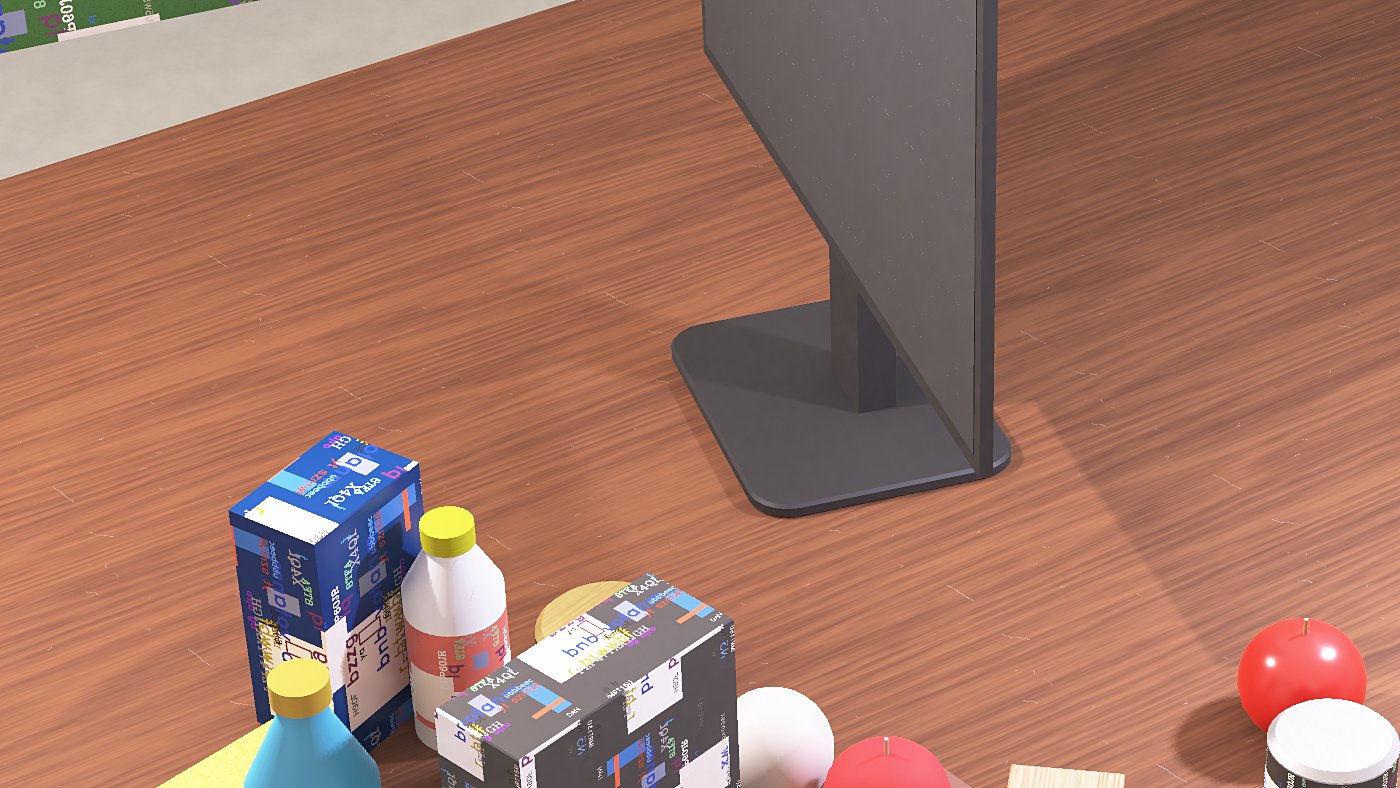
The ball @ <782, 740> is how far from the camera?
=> about 1.87 meters
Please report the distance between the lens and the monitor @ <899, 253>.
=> about 2.02 meters
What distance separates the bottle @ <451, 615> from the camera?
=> about 1.91 meters
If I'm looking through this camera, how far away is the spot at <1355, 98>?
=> about 2.55 meters
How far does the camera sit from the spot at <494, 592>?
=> about 1.92 meters
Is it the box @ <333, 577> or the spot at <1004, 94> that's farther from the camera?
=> the spot at <1004, 94>
